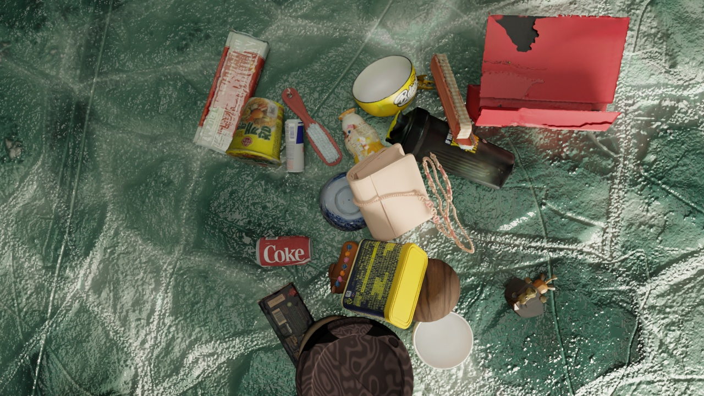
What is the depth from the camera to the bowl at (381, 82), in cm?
90.1
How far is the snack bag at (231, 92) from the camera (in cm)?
93.7
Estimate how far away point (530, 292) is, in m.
0.866
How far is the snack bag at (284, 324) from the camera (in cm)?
92.9
